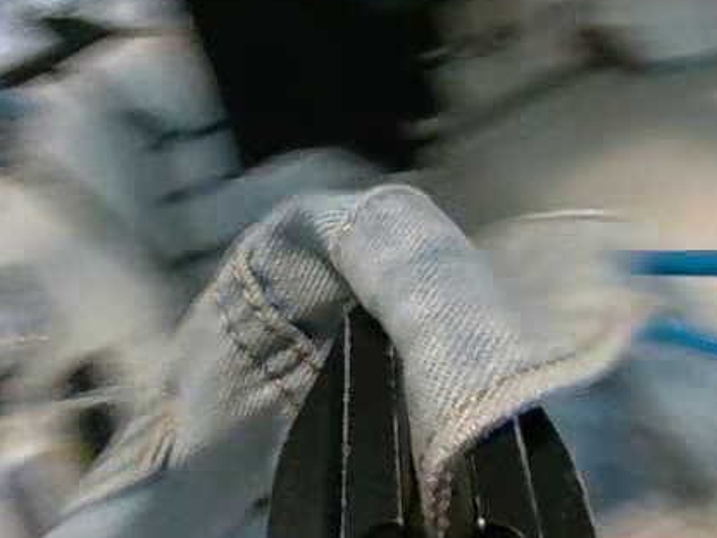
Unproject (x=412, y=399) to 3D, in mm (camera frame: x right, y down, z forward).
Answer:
(6, 14, 77)

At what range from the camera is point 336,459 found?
0.241 ft

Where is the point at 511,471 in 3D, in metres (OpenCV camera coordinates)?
(0.015, 0.020, 0.072)

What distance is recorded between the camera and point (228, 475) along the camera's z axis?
0.119 metres

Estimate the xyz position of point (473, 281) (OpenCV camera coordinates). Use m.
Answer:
(0.014, 0.001, 0.087)

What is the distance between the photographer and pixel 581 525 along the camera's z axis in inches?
2.71

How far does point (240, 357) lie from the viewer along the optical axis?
120 millimetres

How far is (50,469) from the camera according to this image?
0.944 m

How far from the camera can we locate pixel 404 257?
92 mm

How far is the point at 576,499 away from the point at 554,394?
1.2 cm

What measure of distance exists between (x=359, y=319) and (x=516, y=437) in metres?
0.026

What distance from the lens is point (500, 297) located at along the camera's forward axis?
8.6 cm

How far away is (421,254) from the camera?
9.2 centimetres

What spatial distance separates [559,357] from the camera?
0.267 feet

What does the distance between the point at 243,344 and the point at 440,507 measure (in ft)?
0.183

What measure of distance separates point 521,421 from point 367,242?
0.110ft

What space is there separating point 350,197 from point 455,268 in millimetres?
25
